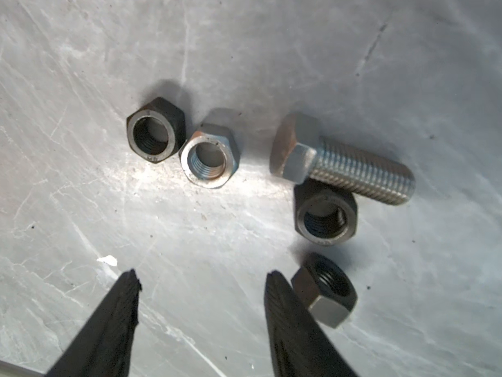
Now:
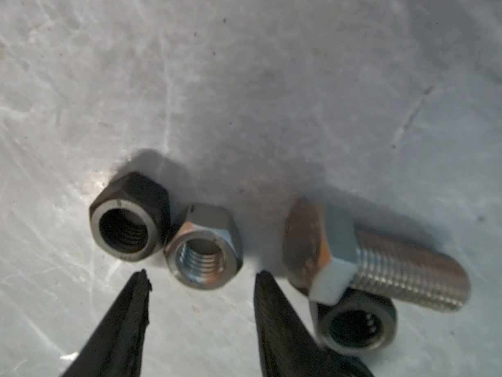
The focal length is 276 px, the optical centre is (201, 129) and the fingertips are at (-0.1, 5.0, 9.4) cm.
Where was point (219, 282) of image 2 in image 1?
[220, 179]
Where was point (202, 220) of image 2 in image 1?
[208, 130]
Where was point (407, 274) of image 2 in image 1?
[361, 171]
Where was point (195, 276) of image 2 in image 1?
[201, 173]
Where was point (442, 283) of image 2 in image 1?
[390, 180]
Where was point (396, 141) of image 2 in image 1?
[359, 70]
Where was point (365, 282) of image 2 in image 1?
[326, 174]
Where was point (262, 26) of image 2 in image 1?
out of view
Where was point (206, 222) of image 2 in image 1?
[211, 132]
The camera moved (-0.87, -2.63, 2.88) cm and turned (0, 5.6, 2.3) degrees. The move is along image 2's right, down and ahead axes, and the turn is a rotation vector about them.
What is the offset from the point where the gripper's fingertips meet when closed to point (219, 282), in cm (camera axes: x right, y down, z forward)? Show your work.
In image 1: (220, 179)
Lens distortion: small
With the camera's turn undone = (220, 179) rotated by (0, -5.6, -2.3) degrees = (195, 179)
Parallax in y = 179 − 282 = -103 px
Pixels from centre = 179 − 129 = 50 px
Depth = (focal length × move down − pixels from centre × move ahead) ÷ parallax = (276 × (-2.63) − 50 × 2.88) ÷ (-103) = (-725.88 − 144) ÷ (-103) = -869.88 ÷ (-103) = 8.4 cm
Right of the camera ≈ 0.6 cm
Down from the camera ≈ 4.4 cm
From the fingertips = (right, down, depth) − fingertips = (0.6, 4.4, 8.4) − (-0.1, 5.0, 9.4) = (0.7, -0.6, -1.0) cm
Between the fingers? maybe
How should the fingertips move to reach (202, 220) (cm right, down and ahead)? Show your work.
In image 1: (208, 130)
Lens distortion: small
With the camera's turn undone = (208, 130) rotated by (0, -5.6, -2.3) degrees = (181, 130)
Parallax in y = 130 − 220 = -90 px
Pixels from centre = 130 − 129 = 1 px
Depth = (focal length × move down − pixels from centre × move ahead) ÷ parallax = (276 × (-2.63) − 1 × 2.88) ÷ (-90) = (-725.88 − 2.88) ÷ (-90) = -728.76 ÷ (-90) = 8.1 cm
Right of the camera ≈ 0.0 cm
Down from the camera ≈ 2.5 cm
From the fingertips = (right, down, depth) − fingertips = (0.0, 2.5, 8.1) − (-0.1, 5.0, 9.4) = (0.1, -2.5, -1.3) cm
Between the fingers? no
